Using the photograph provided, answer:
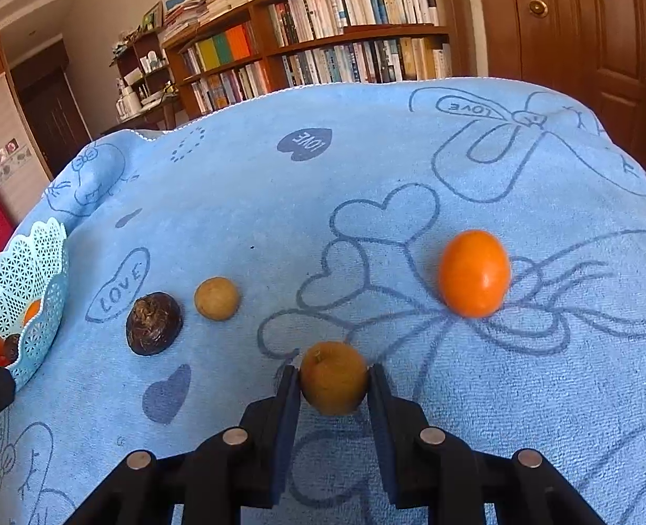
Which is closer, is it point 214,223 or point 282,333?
point 282,333

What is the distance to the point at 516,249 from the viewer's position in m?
0.17

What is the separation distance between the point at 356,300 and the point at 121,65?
3.09 m

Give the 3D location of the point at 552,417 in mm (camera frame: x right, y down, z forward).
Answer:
(96, 62, 98)

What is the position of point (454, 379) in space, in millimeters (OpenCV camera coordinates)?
(57, 50, 124)

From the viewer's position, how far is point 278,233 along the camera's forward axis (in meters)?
0.23

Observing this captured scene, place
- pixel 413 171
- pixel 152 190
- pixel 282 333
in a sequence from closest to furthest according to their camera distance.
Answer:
pixel 282 333 < pixel 413 171 < pixel 152 190

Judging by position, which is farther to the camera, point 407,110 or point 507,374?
point 407,110

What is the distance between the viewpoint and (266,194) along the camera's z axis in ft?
0.89

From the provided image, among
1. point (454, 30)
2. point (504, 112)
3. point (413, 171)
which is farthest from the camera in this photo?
point (454, 30)

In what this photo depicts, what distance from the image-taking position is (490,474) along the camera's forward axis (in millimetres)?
57

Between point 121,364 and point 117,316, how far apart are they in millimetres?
49

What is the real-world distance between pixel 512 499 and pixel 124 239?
0.35 meters

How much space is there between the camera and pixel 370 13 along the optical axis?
89.4cm

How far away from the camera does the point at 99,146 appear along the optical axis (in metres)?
0.39

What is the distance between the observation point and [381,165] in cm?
26.1

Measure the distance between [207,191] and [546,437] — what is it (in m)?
0.33

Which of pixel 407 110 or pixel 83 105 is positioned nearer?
pixel 407 110

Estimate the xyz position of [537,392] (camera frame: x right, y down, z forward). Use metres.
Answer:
(0.092, 0.054, 0.109)

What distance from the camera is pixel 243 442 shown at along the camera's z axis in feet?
0.23

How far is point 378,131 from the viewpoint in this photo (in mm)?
319

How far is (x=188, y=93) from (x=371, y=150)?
1.92 metres

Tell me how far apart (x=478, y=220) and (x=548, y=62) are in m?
1.11
